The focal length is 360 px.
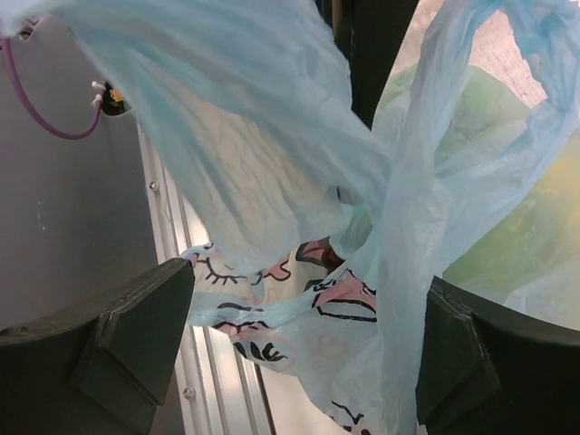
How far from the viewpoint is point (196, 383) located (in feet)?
1.151

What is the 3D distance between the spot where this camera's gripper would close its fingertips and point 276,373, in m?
0.215

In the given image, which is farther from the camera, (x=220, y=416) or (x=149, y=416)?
(x=220, y=416)

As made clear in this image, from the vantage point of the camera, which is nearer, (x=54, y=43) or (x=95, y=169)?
(x=95, y=169)

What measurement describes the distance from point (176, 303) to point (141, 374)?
33mm

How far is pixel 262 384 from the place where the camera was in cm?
32.7

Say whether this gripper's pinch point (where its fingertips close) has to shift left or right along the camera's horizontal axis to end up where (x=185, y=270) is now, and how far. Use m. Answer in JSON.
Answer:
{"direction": "left", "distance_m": 0.038}

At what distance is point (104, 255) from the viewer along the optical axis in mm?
443

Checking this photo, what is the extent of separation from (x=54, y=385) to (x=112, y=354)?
0.021 metres

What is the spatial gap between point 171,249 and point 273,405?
19.9 centimetres

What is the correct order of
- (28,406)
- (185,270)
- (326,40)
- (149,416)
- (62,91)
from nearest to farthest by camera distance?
(28,406) → (326,40) → (149,416) → (185,270) → (62,91)

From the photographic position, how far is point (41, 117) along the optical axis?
562 mm

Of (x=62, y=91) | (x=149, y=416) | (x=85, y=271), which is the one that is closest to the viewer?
(x=149, y=416)

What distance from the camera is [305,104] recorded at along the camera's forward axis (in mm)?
95

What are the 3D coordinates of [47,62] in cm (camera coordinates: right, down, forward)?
(-41.6, -26.7, 60.9)

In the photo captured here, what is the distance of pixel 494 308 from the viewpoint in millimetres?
89

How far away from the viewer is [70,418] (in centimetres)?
7.0

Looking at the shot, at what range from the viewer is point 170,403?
1.166ft

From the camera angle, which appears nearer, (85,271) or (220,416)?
(220,416)

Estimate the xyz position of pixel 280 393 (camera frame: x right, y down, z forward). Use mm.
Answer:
(-7, 160, 319)

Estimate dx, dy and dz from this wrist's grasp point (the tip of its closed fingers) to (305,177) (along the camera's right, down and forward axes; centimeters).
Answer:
(0.9, -3.2, -3.2)

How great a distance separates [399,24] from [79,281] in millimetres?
482

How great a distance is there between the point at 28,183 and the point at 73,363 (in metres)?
0.594

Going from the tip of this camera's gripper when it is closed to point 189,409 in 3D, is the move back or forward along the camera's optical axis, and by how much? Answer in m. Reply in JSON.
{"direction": "forward", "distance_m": 0.197}

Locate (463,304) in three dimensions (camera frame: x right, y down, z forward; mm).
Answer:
(45, 23, 91)

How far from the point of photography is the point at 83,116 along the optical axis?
1.748 ft
